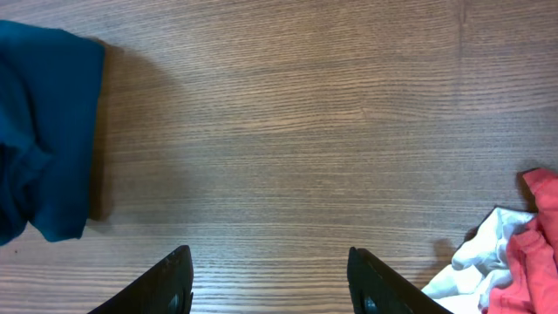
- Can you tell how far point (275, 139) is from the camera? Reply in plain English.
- 25.3 cm from the camera.
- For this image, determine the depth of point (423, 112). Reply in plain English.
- That's 23.1 cm.
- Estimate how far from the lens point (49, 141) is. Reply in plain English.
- That's 25.0 cm.
